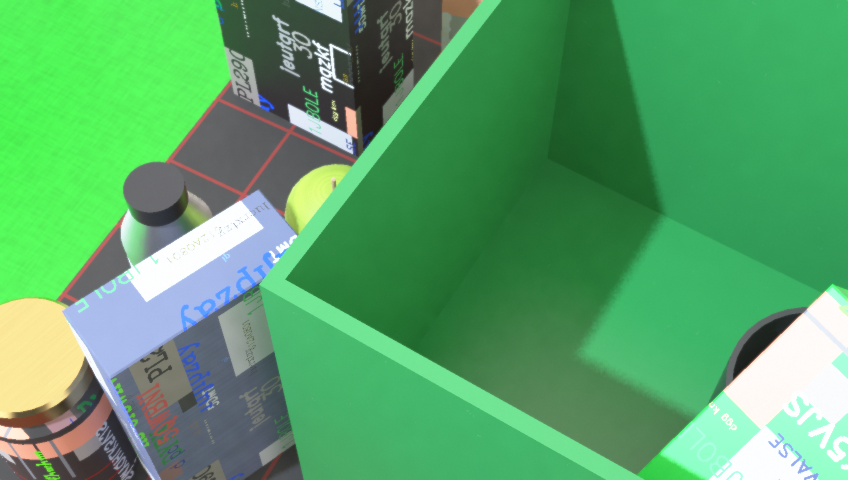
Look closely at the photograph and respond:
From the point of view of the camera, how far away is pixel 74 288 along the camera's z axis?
2.381ft

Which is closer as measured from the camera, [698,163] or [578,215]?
[698,163]

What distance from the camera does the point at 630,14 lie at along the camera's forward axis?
0.632 meters

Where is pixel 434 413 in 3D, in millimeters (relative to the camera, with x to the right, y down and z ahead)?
(4, 66, 476)

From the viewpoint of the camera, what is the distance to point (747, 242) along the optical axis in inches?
28.48

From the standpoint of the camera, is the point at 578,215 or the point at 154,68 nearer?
the point at 578,215

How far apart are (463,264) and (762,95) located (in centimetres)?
19.0

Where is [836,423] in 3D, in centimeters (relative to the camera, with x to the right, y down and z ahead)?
(15.8, 7.0, 47.8)

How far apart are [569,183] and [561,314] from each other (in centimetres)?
9.1

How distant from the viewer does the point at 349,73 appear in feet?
2.314

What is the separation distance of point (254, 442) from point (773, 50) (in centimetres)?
32.2

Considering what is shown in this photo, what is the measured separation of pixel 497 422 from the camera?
0.449 meters

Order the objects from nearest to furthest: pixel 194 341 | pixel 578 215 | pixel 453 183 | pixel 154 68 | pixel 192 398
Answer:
pixel 194 341 → pixel 192 398 → pixel 453 183 → pixel 578 215 → pixel 154 68

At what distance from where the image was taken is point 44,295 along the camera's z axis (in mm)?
1582

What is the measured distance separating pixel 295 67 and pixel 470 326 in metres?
0.183

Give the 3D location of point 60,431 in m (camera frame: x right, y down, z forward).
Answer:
(-0.167, 0.088, 0.574)

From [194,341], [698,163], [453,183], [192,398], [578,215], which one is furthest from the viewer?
[578,215]

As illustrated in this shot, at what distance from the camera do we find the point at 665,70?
65.0 centimetres

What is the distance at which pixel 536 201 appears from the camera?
754 millimetres

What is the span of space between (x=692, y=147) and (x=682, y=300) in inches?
3.61

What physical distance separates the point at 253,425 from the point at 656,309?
0.243 m

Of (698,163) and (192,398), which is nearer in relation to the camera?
(192,398)

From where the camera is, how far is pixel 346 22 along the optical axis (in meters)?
0.668
